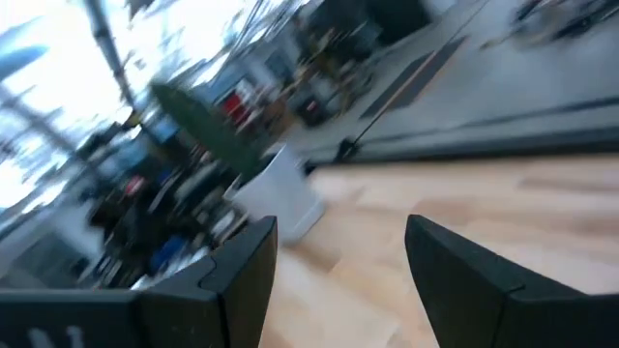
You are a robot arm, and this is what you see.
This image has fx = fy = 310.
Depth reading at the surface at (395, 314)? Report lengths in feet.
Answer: About 1.0 ft.
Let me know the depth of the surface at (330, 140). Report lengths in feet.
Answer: About 13.9 ft.
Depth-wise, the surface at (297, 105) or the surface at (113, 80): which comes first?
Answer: The surface at (113, 80).
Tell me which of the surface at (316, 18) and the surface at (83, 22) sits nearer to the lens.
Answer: The surface at (83, 22).
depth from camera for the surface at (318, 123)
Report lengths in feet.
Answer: About 17.7 ft.
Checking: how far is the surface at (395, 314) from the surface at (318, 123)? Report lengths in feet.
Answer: About 17.1 ft.
